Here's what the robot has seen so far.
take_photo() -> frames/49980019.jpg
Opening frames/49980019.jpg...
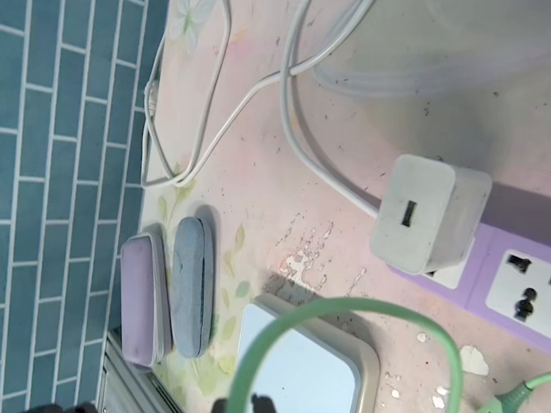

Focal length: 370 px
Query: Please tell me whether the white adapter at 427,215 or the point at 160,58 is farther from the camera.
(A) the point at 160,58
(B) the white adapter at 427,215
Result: (A) the point at 160,58
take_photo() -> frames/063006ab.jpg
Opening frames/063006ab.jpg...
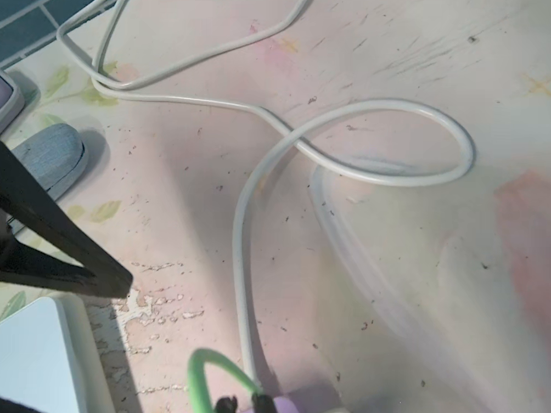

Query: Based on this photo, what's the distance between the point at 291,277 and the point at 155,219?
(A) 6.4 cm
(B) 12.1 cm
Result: (B) 12.1 cm
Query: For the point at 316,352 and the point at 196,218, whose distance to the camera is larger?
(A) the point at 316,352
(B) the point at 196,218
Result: (B) the point at 196,218
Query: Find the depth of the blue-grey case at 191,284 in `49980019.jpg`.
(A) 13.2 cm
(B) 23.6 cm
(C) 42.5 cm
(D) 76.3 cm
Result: (C) 42.5 cm
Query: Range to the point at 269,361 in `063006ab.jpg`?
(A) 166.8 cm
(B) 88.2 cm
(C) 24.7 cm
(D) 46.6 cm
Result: (C) 24.7 cm
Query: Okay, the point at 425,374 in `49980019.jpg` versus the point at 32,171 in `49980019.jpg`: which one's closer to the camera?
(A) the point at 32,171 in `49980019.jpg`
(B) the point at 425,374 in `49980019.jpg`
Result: (B) the point at 425,374 in `49980019.jpg`
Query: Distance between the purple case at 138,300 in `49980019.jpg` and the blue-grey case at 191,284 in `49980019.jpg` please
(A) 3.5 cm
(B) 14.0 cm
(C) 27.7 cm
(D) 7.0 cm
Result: (B) 14.0 cm
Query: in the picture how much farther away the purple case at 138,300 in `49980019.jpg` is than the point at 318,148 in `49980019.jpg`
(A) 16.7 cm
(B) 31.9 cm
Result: (A) 16.7 cm
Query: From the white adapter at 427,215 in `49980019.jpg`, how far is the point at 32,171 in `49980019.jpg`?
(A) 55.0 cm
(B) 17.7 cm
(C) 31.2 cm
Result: (A) 55.0 cm
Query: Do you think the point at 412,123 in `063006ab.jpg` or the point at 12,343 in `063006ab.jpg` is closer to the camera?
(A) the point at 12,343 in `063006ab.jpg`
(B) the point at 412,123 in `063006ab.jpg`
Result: (A) the point at 12,343 in `063006ab.jpg`
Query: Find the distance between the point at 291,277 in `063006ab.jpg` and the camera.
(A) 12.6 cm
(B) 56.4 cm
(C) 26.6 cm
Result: (C) 26.6 cm
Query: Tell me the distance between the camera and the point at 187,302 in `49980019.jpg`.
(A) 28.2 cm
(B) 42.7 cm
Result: (B) 42.7 cm
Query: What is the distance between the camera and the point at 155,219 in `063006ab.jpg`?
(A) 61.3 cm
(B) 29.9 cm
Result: (B) 29.9 cm
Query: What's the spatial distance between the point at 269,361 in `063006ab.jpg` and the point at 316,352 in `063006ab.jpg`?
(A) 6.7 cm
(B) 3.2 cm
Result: (B) 3.2 cm
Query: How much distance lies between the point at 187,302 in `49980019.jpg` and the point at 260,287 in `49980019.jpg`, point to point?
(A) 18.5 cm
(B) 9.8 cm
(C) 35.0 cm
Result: (B) 9.8 cm
